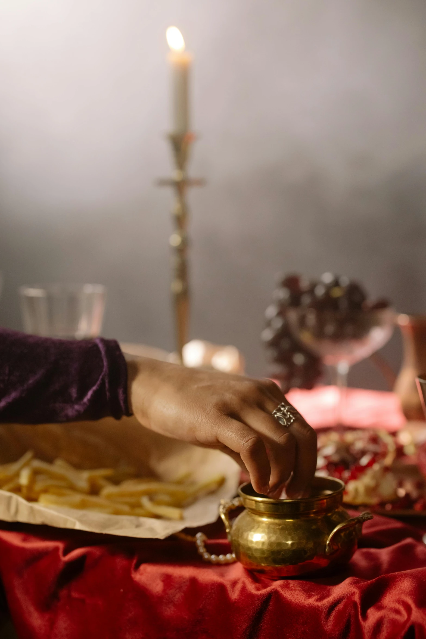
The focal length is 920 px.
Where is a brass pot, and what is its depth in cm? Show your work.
Location: (292, 530)
Opposite edges: (227, 533), (372, 517)
Size in pixels = sqrt((372 - 227)**2 + (533 - 517)**2) = 146 px
Actual size ~ 10.3 cm
Distance = focal length * actual size / size in pixels = 920 * 10.3 / 146 = 64.9 cm
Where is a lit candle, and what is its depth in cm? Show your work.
Location: (179, 79)
Opposite edges: (175, 27), (181, 133)
Size in pixels = sqrt((181 - 175)**2 + (133 - 27)**2) = 106 px
Actual size ~ 11.2 cm
Distance = focal length * actual size / size in pixels = 920 * 11.2 / 106 = 97.2 cm
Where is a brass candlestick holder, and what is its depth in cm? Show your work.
Location: (180, 232)
Opposite edges: (180, 133), (180, 357)
Size in pixels = 357 - 133 = 224 px
Actual size ~ 24.4 cm
Distance = focal length * actual size / size in pixels = 920 * 24.4 / 224 = 100.2 cm
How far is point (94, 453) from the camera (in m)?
0.864
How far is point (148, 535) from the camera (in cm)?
70.0
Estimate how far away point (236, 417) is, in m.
0.669
